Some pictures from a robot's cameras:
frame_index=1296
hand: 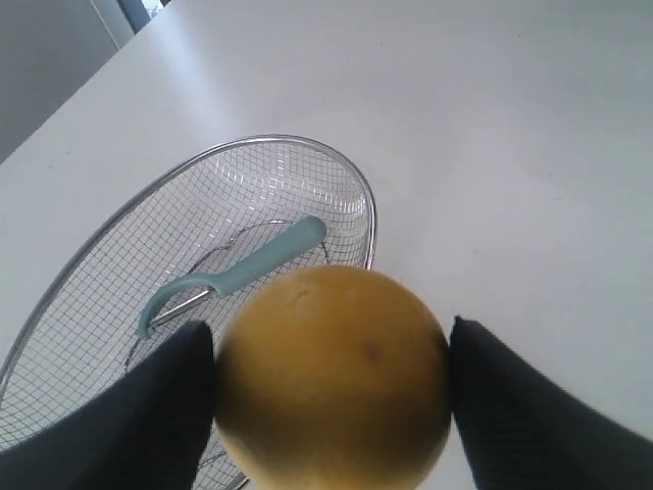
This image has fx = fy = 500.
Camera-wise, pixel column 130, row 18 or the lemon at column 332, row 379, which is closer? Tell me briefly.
The lemon at column 332, row 379, I think.
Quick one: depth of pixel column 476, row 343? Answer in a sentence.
It's roughly 102 millimeters from the lens.
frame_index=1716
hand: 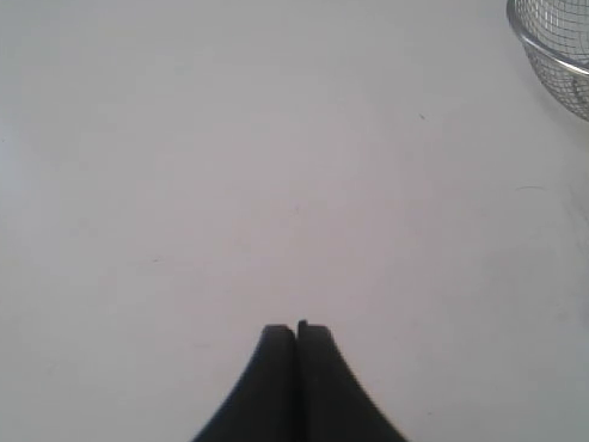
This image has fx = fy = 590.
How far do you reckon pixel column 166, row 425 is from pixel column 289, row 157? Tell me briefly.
Close to 193 millimeters.
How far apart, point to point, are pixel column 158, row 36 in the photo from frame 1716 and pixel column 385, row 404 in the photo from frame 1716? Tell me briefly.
~416 millimeters
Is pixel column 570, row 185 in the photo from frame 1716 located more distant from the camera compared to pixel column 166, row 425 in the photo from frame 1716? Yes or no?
yes
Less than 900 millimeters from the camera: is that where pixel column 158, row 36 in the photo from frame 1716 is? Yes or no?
yes
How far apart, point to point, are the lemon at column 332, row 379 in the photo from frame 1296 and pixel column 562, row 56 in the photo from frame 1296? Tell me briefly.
Roughly 505 millimeters.
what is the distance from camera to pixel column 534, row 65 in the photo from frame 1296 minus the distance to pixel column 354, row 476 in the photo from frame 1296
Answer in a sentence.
Pixel column 534, row 65 in the photo from frame 1296 is 405 millimeters farther back.
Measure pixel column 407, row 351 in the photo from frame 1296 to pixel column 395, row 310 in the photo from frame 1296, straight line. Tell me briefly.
10 millimeters
